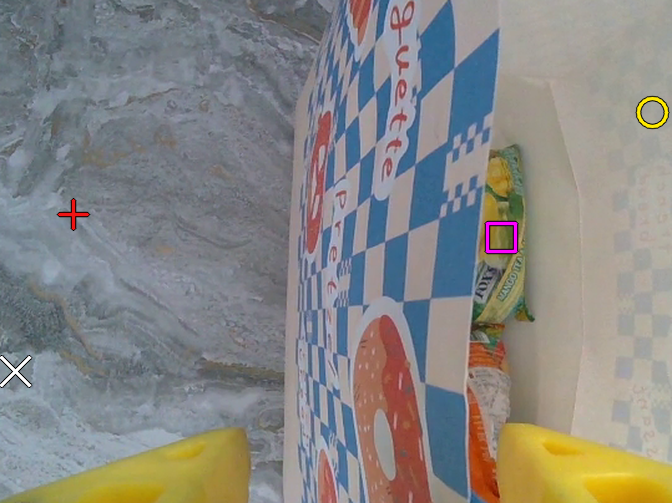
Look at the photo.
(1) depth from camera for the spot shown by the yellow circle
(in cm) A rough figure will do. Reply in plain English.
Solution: Its depth is about 25 centimeters.
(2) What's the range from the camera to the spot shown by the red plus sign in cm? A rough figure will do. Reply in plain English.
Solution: Close to 31 centimeters.
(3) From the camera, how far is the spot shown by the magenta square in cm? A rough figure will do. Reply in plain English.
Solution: Maybe 33 centimeters.
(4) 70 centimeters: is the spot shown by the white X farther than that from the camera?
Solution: no
